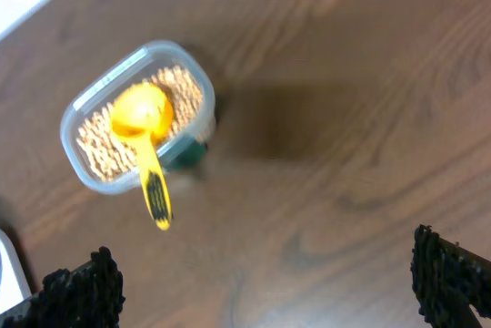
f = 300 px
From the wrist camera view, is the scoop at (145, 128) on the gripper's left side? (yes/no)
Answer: yes
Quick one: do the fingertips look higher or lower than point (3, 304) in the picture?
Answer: higher
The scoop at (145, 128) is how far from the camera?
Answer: 31.2 cm
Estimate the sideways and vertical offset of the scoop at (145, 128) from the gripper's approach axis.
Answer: 11.7 cm left / 2.5 cm down
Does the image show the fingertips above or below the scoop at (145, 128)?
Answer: below
